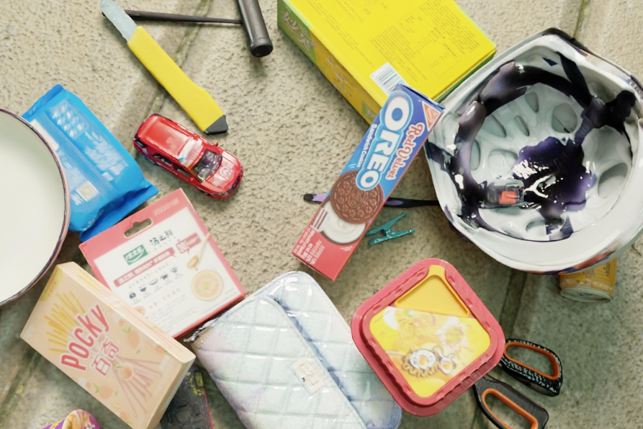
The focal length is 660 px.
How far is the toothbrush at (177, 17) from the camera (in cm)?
75.7
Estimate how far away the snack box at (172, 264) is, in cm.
66.2
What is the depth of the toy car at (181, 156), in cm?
69.9
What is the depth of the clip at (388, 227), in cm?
73.0
